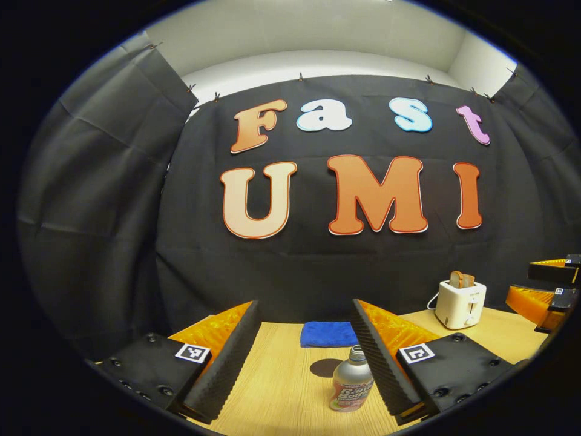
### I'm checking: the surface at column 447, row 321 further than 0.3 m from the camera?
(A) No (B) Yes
B

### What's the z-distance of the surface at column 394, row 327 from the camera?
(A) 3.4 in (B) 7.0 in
A

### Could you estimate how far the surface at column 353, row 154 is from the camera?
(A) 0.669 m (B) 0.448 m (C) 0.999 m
A

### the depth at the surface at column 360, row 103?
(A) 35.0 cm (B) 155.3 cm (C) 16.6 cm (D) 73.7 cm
D

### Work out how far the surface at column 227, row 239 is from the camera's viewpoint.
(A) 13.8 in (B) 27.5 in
B

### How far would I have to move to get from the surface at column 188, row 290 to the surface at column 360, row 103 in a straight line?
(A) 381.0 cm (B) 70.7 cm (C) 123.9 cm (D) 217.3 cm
C

